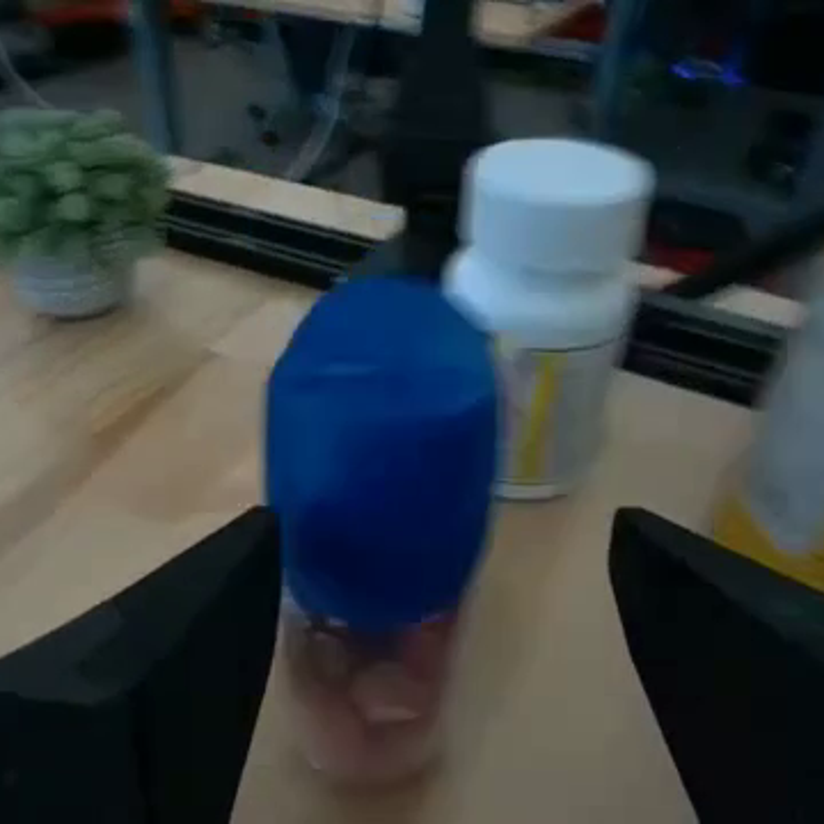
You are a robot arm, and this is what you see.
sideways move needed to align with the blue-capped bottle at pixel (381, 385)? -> left 0.5 in
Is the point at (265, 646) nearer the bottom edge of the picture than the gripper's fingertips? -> yes
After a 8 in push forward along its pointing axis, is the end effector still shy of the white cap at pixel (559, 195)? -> no
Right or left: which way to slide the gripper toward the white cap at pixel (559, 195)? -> right
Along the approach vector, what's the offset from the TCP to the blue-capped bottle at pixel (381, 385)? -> 0.5 in
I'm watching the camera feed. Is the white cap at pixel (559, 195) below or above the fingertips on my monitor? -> above
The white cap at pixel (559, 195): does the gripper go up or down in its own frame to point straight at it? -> up
